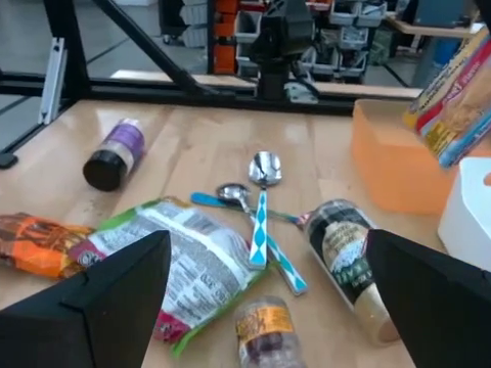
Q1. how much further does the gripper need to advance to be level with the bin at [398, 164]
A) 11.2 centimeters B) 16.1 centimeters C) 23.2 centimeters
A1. C

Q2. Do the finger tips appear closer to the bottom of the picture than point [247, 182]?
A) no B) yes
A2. B

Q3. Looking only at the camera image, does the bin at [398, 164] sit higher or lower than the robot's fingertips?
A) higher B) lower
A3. A

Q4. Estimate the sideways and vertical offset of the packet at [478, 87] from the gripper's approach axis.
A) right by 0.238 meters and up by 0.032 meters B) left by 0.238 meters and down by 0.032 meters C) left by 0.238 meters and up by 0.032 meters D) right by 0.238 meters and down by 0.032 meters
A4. A

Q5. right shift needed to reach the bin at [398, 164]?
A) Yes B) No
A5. A

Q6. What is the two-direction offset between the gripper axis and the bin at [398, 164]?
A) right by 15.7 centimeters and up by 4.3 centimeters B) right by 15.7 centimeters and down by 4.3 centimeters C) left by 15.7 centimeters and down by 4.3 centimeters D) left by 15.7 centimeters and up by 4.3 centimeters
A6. B

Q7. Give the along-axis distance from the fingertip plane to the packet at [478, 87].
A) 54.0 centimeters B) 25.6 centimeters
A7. B

